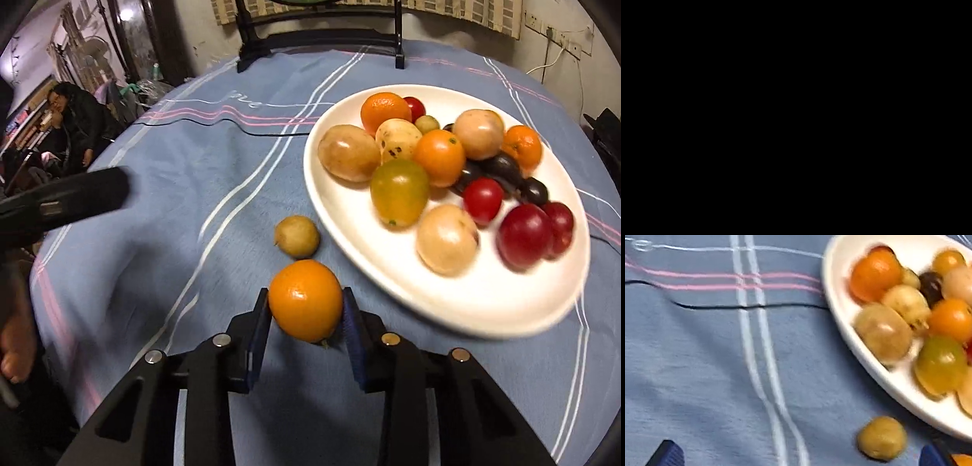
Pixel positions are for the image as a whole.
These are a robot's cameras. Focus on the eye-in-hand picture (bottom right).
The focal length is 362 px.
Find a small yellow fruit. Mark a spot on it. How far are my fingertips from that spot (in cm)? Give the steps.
Where the fingertips would meet: at (799, 441), depth ≈ 13.1 cm
Small yellow fruit: at (881, 439), depth ≈ 20.1 cm
Forward = object depth - fingertip depth = 20.1 - 13.1 = 7.0 cm
Right of the fingertips ≈ 4.8 cm
Down from the fingertips ≈ 1.8 cm
Total distance = sqrt(forward^2 + right^2 + down^2) = sqrt(7.0^2 + 4.8^2 + 1.8^2) = 8.7 cm
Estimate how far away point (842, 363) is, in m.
0.252
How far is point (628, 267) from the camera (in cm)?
23.8
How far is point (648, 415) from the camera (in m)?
0.186
